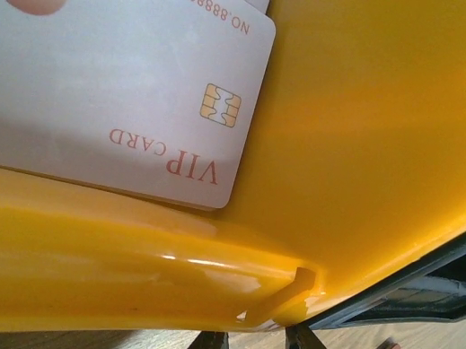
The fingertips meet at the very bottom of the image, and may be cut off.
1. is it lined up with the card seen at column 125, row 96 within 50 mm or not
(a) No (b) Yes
(a)
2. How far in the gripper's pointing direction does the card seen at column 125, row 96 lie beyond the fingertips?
0.012 m
